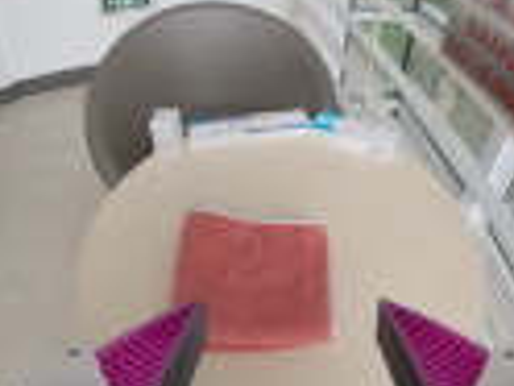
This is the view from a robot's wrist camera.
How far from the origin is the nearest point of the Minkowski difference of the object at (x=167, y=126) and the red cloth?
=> 17 cm
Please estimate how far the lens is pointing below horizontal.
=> 48°
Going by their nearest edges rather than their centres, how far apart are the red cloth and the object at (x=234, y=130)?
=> 19 cm
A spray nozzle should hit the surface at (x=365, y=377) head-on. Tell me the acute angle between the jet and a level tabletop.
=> 90°
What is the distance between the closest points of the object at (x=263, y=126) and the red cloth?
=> 21 cm
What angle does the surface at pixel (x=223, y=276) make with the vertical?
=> 88°
